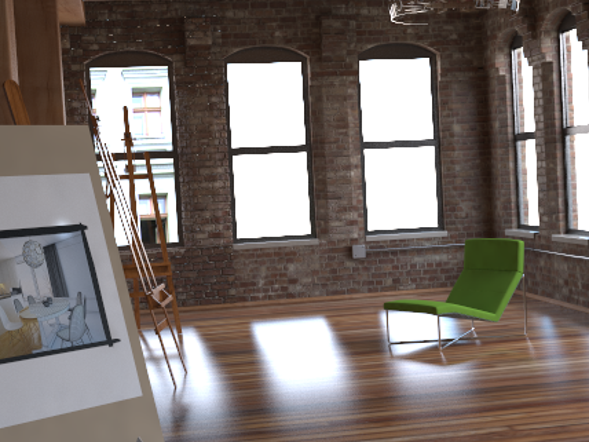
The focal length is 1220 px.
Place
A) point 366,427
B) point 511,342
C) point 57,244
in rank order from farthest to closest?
point 511,342 → point 366,427 → point 57,244

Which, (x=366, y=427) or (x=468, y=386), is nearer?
(x=366, y=427)

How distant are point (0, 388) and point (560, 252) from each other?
30.1 ft

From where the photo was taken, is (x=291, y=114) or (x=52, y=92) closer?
(x=52, y=92)

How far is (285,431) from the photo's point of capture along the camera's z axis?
667 centimetres

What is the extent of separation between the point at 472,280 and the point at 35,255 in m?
7.02

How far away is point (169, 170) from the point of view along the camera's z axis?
44.4ft

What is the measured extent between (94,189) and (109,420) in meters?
0.67

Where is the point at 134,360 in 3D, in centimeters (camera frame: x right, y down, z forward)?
(-45, 40, 352)

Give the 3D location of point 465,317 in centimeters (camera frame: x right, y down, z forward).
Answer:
(136, 77, 962)

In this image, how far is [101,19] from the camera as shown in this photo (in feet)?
43.3

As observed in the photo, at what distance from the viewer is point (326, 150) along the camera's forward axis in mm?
13614

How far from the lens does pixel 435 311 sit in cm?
924

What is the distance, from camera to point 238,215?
13.7 meters

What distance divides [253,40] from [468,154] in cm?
274

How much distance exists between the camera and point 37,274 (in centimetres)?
337

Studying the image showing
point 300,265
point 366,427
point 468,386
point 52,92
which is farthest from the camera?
point 300,265

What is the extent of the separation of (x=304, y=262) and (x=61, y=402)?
33.9 ft

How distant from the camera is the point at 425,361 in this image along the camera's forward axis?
8.80m

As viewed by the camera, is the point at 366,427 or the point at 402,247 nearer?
the point at 366,427

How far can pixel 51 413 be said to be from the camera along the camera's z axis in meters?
3.28

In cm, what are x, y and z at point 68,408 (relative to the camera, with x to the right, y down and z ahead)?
(-60, 50, 331)

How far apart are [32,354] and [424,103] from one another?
1101 centimetres
